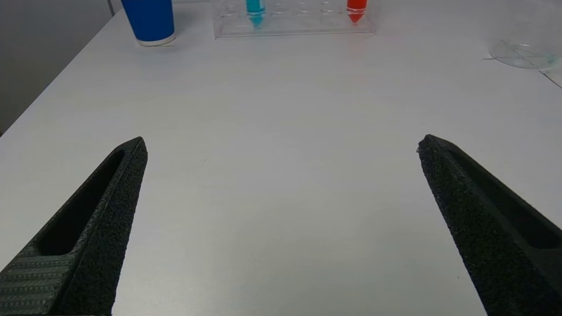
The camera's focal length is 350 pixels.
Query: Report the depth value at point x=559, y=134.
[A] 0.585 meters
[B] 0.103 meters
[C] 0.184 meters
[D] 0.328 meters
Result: D
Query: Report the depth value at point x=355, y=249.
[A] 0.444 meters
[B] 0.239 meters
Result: B
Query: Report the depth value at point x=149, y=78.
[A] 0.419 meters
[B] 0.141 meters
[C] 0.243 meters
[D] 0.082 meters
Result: A
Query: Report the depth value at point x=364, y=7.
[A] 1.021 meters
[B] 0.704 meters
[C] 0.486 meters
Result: C
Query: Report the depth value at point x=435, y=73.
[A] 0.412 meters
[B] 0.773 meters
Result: A
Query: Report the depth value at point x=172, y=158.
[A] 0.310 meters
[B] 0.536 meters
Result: A
